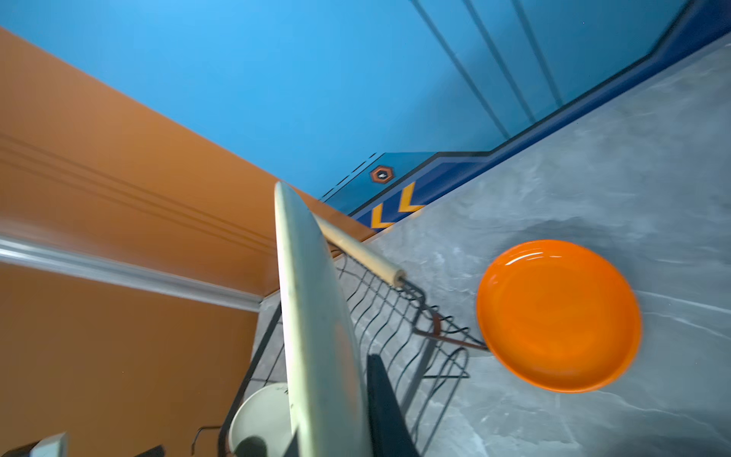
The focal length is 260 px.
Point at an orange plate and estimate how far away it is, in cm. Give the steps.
Location: (559, 321)
Endpoints: (526, 380), (591, 251)
Span in pixels = √((591 − 526)² + (380 − 251)²) = 144 px
Actual span ≈ 14.8 cm
Distance from the camera = focal length × actual span ÷ span in pixels = 260 × 14.8 ÷ 144 = 26.7 cm
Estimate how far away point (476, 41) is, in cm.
30.0
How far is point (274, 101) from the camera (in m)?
0.36
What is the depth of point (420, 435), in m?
0.36
